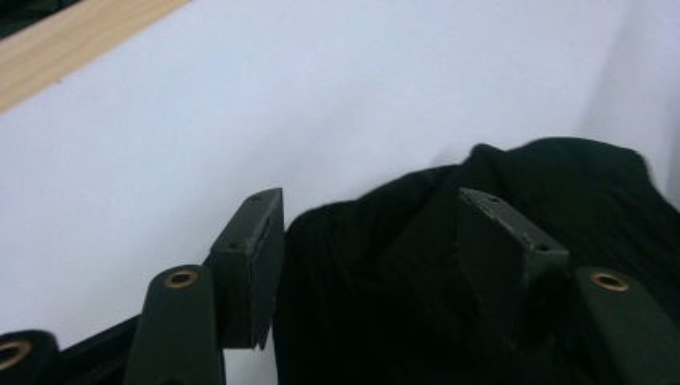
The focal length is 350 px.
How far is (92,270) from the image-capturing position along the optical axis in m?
0.163

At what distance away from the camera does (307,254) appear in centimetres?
16.7

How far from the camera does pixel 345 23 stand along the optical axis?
0.270 m

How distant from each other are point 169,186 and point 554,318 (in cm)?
18.2

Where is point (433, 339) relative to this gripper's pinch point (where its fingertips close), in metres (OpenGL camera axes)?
(0.030, -0.054, -0.032)

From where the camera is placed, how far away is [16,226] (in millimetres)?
172

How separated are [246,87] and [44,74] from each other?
6.07 inches

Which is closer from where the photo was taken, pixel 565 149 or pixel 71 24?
pixel 565 149

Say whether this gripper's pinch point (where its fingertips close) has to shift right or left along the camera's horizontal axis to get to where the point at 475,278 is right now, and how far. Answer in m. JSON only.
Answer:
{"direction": "right", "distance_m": 0.026}

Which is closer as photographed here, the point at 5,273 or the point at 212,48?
the point at 5,273

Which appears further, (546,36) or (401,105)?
(546,36)

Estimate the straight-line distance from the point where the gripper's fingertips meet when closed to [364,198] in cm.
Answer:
7.5

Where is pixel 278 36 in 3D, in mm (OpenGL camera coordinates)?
(-46, 116, -257)

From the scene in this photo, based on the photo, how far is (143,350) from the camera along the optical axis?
0.051 meters

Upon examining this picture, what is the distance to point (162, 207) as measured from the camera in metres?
0.182

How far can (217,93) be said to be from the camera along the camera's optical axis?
0.225 meters

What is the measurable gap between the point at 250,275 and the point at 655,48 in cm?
36.3

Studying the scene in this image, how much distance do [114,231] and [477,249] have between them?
6.71 inches

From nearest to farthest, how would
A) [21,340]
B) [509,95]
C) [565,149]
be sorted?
[21,340] < [565,149] < [509,95]

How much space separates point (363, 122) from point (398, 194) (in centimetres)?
5.8

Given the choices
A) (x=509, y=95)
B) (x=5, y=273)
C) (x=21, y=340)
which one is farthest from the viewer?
(x=509, y=95)

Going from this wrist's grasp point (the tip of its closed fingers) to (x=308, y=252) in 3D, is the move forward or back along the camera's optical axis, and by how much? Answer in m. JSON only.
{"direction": "forward", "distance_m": 0.054}

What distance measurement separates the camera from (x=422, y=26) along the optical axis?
0.897ft

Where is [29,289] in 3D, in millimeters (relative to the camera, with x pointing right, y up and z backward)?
(-142, -44, -158)

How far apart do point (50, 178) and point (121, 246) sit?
61 mm

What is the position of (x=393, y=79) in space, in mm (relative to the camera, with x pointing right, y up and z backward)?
(37, 79, -242)

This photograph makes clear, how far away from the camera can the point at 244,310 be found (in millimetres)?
72
